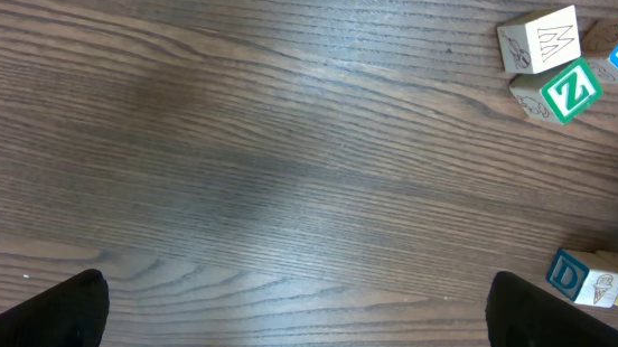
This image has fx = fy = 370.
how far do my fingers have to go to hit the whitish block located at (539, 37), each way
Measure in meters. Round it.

Right by 0.14 m, then up by 0.05 m, then forward by 0.15 m.

